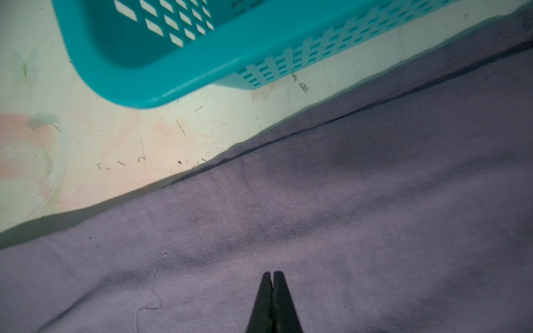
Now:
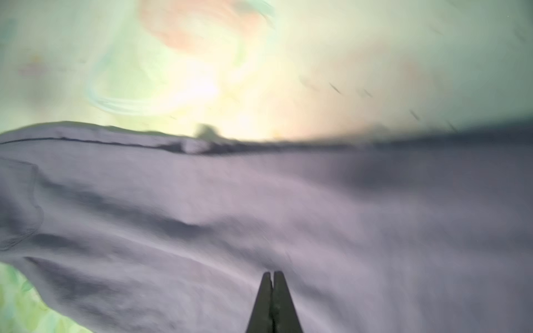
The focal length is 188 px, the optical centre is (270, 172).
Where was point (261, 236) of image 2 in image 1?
[114, 313]
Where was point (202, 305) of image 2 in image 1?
out of view
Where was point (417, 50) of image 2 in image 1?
[160, 110]
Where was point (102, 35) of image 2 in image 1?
out of view
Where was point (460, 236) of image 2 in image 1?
[242, 246]
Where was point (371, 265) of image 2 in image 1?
[195, 299]
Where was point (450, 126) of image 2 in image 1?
[203, 160]
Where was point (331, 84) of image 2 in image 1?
[117, 161]
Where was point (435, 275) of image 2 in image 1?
[239, 286]
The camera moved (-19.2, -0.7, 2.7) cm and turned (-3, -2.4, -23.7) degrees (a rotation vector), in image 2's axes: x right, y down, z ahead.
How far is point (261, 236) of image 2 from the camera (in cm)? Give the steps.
In image 1: (114, 313)
Lens distortion: small, but non-square pixels can throw off triangulation
Estimated depth: about 18.8 cm
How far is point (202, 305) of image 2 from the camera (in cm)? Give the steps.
In image 1: out of view, so can't triangulate
Estimated depth: about 20.1 cm
